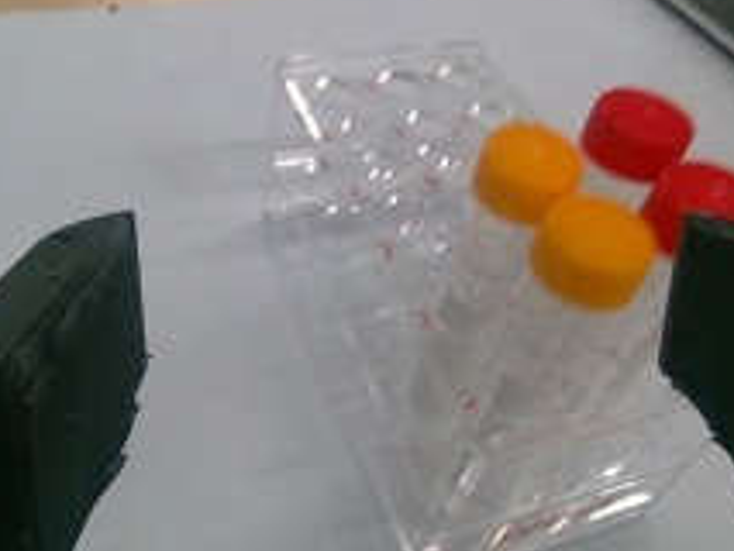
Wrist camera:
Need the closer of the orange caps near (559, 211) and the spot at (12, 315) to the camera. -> the spot at (12, 315)
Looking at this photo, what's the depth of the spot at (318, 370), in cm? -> 25.4 centimetres
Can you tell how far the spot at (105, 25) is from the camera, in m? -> 0.377 metres
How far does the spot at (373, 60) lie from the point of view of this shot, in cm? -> 25.8 centimetres
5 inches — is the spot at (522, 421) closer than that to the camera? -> no
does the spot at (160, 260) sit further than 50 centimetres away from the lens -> no
